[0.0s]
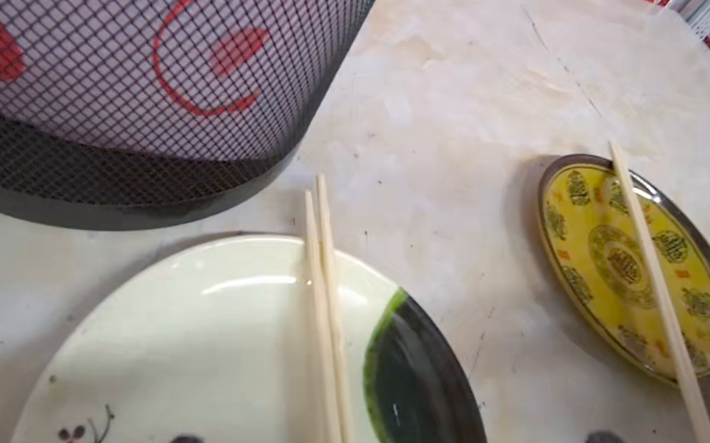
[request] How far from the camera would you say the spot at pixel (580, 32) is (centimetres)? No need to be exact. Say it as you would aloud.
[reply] forty-nine centimetres
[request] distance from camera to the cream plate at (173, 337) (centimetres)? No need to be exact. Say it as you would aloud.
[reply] eighteen centimetres
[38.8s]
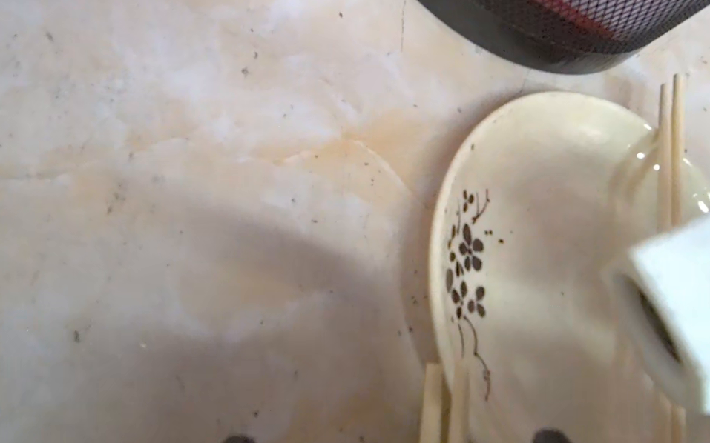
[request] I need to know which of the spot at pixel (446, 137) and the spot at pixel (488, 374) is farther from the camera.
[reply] the spot at pixel (446, 137)
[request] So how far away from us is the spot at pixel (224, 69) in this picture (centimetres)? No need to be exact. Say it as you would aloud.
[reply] sixteen centimetres
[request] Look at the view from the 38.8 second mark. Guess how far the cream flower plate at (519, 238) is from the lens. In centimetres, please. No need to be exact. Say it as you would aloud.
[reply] eighteen centimetres
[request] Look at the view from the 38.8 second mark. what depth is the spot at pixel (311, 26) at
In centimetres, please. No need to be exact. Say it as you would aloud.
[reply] eighteen centimetres
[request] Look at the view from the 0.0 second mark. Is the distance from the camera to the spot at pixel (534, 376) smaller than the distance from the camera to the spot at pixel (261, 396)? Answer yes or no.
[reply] no
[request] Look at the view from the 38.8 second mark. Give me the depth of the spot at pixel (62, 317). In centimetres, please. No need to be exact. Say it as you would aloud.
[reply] thirteen centimetres
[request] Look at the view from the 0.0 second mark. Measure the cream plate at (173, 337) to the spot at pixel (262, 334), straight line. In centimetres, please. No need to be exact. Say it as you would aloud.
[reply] three centimetres
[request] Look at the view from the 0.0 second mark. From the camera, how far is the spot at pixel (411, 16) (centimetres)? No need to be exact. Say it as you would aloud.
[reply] thirty-eight centimetres
